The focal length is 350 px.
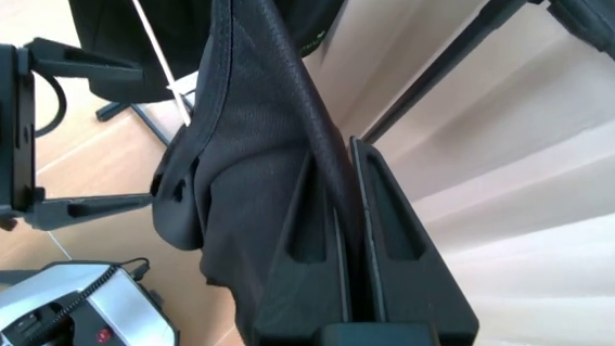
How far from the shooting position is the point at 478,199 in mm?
774

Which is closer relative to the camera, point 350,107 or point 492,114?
point 492,114

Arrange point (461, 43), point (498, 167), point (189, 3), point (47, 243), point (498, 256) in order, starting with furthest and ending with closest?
point (47, 243)
point (498, 256)
point (498, 167)
point (189, 3)
point (461, 43)

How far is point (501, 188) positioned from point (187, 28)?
2.220 ft

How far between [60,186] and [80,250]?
0.230 metres

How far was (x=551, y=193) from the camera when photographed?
63.5 cm

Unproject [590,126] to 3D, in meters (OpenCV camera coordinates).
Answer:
(0.431, -0.071, 0.512)

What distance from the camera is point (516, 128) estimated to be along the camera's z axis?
1.996 feet

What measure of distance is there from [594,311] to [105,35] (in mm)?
1073

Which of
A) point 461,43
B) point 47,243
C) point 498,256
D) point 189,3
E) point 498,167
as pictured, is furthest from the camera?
point 47,243

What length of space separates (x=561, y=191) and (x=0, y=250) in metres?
1.514

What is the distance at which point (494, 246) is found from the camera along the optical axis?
841 millimetres

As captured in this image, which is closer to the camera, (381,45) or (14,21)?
(381,45)

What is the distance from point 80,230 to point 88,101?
47.1cm

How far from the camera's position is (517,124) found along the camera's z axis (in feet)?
1.979

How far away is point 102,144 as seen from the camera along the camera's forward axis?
1.253 metres

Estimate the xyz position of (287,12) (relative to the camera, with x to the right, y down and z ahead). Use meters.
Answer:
(-0.036, -0.301, 0.649)

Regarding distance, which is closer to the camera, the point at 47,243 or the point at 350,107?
the point at 350,107

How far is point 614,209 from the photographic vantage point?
1.843 feet

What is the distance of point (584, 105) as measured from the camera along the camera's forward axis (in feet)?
1.646

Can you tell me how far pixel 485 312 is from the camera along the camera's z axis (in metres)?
1.064

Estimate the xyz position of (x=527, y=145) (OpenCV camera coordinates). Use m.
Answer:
(0.393, -0.048, 0.607)

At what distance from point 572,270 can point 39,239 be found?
147.6 cm
